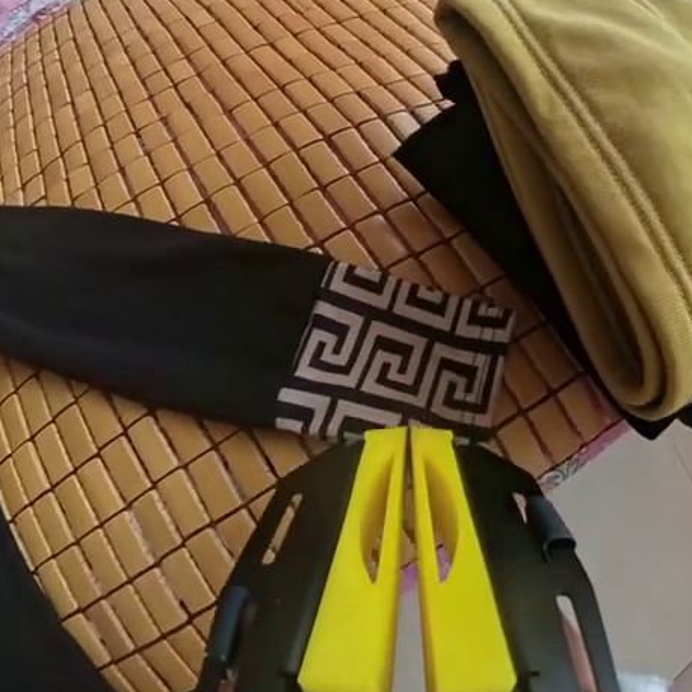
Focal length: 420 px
less depth (the surface at 177,688 vs the surface at 375,82): the surface at 177,688
